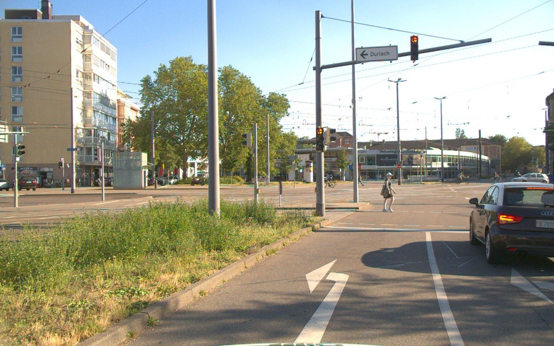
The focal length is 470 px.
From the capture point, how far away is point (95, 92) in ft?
235

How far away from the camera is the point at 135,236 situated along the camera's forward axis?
25.5 feet

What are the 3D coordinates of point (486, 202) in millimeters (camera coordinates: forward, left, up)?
(9595, -4223, -635)

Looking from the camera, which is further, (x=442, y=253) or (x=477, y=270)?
(x=442, y=253)

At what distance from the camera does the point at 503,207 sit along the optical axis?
26.7 feet

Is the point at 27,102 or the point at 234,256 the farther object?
the point at 27,102

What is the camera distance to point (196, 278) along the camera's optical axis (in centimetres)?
633

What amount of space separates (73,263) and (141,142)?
65.8 meters

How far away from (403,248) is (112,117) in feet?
255

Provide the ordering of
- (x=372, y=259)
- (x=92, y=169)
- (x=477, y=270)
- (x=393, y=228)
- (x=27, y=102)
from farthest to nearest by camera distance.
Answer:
(x=92, y=169), (x=27, y=102), (x=393, y=228), (x=372, y=259), (x=477, y=270)

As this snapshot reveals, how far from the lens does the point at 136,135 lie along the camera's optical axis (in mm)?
71767

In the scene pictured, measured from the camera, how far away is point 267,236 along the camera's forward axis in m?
9.86

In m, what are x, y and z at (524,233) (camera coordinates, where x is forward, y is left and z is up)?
(7.70, -4.02, -0.99)

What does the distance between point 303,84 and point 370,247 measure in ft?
46.8

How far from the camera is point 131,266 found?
23.6 feet

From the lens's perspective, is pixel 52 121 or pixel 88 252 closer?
pixel 88 252

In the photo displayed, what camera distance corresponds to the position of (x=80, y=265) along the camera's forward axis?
7.25m

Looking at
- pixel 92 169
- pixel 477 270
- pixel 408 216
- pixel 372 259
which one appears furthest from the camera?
pixel 92 169

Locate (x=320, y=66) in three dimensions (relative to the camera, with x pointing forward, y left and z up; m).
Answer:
(17.24, -1.43, 3.65)

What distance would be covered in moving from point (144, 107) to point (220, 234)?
69013mm

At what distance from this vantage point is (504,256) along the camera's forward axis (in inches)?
333

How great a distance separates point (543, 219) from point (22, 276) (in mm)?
8253

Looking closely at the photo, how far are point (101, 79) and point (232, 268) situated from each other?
75.6 metres
